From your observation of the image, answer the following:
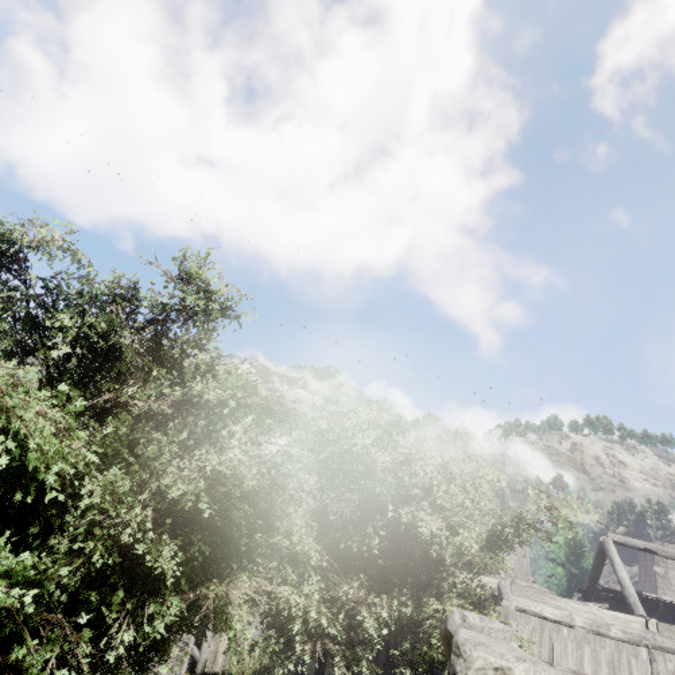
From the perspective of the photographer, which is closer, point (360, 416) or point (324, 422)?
point (324, 422)

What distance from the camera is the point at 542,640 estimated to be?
15691mm

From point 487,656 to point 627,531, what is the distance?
286 feet

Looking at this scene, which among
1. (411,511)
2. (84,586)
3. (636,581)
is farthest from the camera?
(636,581)

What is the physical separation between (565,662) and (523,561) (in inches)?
708

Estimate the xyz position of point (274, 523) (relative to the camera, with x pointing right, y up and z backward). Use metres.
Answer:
(-0.88, -2.61, -6.10)

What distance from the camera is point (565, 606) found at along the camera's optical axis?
1602 cm

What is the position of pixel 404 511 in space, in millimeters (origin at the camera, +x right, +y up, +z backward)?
(1532, -4021, -10051)

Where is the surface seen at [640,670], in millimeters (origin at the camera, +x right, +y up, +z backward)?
(9990, -11038, -14716)

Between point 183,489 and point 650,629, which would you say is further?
point 650,629

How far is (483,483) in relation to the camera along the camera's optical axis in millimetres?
13688

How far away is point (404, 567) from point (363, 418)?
4099 mm

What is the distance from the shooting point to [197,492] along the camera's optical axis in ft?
15.7

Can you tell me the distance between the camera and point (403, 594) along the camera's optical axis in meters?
10.8

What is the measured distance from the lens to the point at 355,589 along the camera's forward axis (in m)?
10.5

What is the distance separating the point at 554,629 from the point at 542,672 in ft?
55.6

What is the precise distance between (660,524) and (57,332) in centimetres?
8799

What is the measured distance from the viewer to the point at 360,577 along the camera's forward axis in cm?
1122

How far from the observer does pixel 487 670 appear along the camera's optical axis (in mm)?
2629

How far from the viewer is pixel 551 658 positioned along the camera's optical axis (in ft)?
50.5

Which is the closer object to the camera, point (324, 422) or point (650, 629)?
point (324, 422)

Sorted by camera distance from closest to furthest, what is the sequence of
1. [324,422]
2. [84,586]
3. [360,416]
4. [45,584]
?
1. [45,584]
2. [84,586]
3. [324,422]
4. [360,416]

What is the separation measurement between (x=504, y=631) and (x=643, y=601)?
24555mm
